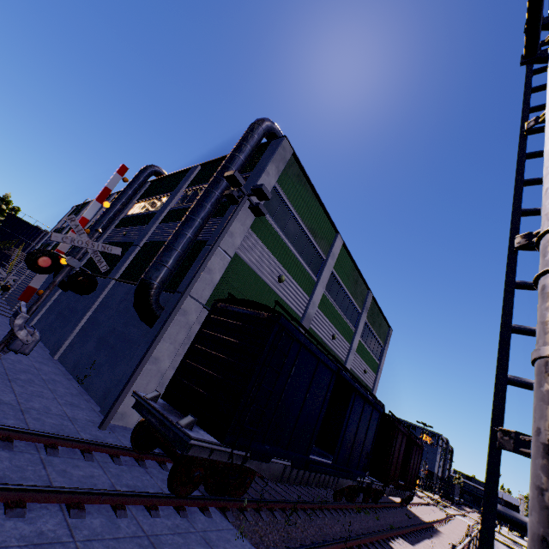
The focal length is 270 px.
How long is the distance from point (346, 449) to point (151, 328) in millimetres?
9650

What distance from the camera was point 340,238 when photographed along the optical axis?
2025 cm

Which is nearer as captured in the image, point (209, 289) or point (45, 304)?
point (209, 289)

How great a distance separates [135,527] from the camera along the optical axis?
4.75m

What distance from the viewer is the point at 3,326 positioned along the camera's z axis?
16.1 meters

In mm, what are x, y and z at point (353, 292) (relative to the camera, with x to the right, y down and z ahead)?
(6698, 1557, 23172)

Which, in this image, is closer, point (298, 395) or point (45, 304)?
point (298, 395)

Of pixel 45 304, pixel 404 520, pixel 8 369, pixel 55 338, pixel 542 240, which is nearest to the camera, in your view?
pixel 542 240

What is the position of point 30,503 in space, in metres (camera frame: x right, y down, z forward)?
(-3.72, 3.48, 4.18)

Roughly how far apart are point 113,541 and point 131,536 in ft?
1.22

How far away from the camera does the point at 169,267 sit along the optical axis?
37.0 feet

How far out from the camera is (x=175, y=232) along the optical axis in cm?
1182

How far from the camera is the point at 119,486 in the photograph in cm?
575

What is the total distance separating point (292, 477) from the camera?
900 cm

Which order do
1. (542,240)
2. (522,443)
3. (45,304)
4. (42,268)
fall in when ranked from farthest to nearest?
(45,304), (42,268), (542,240), (522,443)

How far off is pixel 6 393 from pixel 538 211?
11.8m

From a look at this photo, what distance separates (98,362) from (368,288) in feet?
69.2

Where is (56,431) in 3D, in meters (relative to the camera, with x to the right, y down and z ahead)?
(-5.37, 3.87, 6.75)

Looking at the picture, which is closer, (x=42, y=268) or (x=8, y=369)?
(x=42, y=268)

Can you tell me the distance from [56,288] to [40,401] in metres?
16.7

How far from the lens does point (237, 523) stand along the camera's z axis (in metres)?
6.74

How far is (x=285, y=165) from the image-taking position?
1500 centimetres

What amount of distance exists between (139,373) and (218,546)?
529cm
